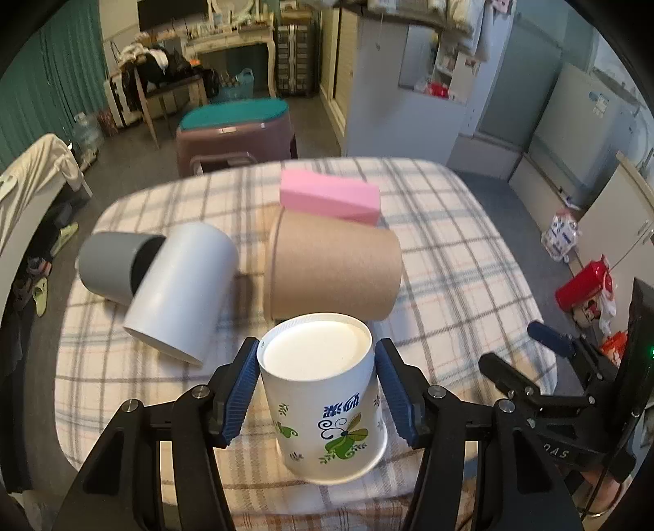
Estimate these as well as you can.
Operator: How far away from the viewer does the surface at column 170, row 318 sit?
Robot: Approximately 14.3 centimetres
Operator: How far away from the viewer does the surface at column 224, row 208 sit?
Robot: Approximately 28.3 centimetres
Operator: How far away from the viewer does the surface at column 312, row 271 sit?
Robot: Approximately 15.4 centimetres
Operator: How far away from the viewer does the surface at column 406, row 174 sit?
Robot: Approximately 33.3 centimetres
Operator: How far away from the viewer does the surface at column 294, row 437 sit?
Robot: Approximately 9.9 centimetres
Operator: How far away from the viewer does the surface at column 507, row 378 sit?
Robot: Approximately 12.1 centimetres
